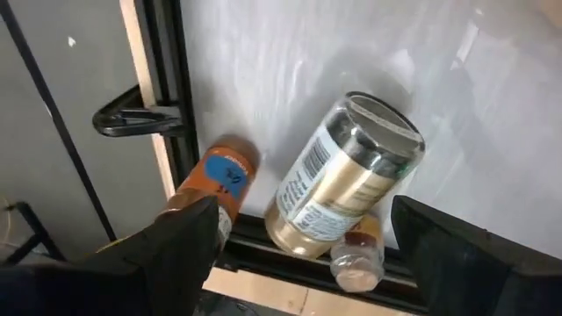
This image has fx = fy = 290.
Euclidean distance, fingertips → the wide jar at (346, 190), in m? 0.055 m.
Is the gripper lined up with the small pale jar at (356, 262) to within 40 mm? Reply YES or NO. NO.
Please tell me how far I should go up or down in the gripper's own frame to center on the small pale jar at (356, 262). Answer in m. 0.086 m down.
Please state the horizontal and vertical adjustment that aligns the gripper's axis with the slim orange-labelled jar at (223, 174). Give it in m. 0.052 m to the left, 0.021 m down.
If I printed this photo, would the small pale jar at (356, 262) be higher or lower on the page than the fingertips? Lower.
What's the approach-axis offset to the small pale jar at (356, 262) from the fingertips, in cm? 7.4 cm.
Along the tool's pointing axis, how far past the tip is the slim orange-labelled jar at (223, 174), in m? 0.086 m.
